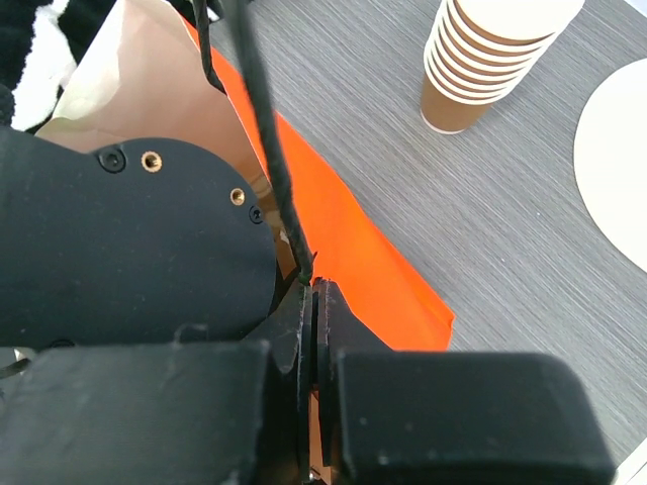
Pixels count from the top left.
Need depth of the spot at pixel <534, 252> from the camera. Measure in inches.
16 in
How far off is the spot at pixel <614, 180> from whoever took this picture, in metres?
0.41 m
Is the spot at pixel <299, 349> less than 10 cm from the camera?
yes
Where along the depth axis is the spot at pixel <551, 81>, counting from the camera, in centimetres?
45 cm
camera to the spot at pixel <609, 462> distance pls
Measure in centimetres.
3 cm
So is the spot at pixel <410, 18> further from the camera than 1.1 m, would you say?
no
